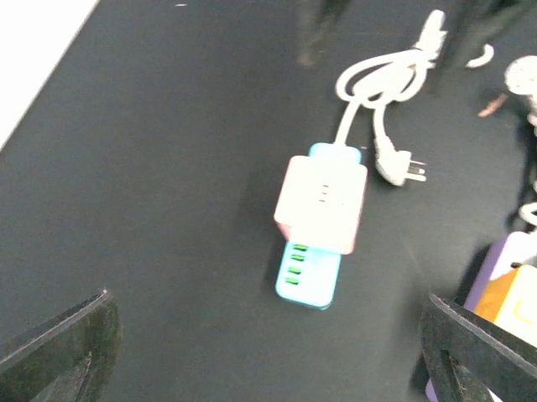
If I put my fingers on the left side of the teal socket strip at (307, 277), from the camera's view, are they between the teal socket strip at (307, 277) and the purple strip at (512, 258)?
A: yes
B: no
B

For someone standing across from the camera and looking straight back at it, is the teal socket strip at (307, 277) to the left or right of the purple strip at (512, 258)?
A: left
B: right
B

